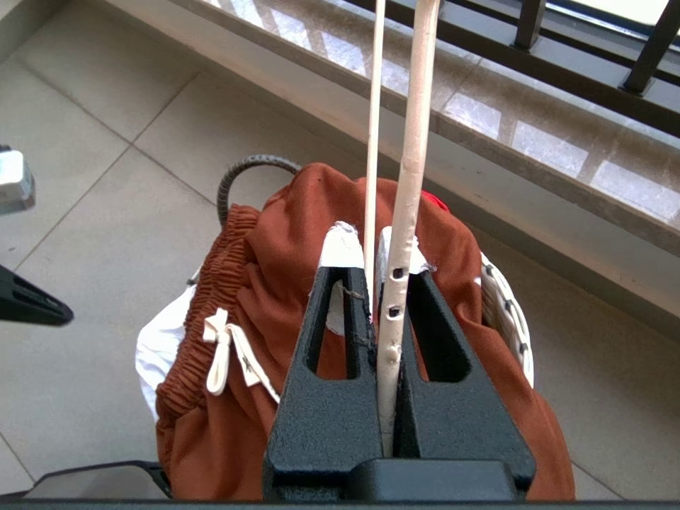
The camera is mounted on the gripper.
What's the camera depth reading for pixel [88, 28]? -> The z-distance from the camera to pixel [88, 28] is 123.4 cm.
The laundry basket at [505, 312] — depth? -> The camera sees the laundry basket at [505, 312] at a depth of 39.4 cm.
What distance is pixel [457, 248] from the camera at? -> The depth of pixel [457, 248] is 37.7 cm.
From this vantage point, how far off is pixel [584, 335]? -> Pixel [584, 335] sits 70.3 cm from the camera.
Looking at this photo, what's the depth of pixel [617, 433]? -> The depth of pixel [617, 433] is 65.2 cm.
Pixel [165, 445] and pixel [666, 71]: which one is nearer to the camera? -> In the comparison between pixel [165, 445] and pixel [666, 71], the closer to the camera is pixel [165, 445].
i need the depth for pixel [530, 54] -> The distance between the camera and pixel [530, 54] comes out to 50.9 cm.
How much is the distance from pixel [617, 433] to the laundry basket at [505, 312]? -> Pixel [617, 433] and the laundry basket at [505, 312] are 41.4 cm apart.
